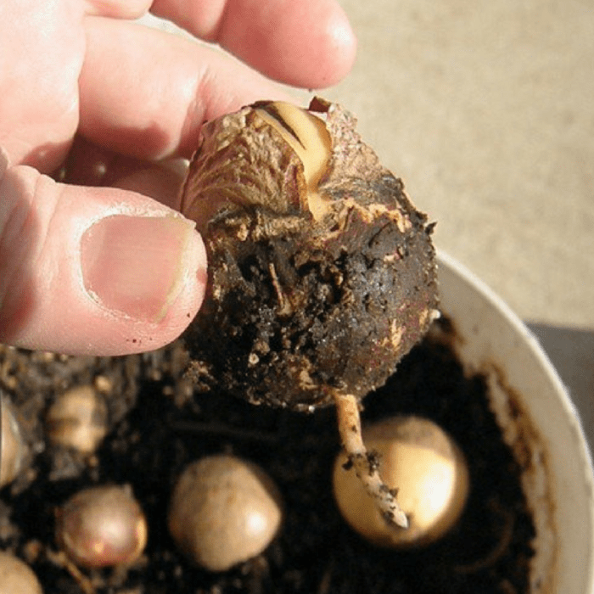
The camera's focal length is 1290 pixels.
Operator: Estimate the physical length of the avocado-like seed at [306, 268] from the picture. A rough figure will do.
Robot: roughly 6 cm
Operator: Determine whether the avocado-like seed at [306, 268] is narrower than 1 cm. Return a boolean.
Robot: false
Operator: Looking at this picture, how long is the white root at [365, 461]? A rough figure will do.
Robot: roughly 2 cm
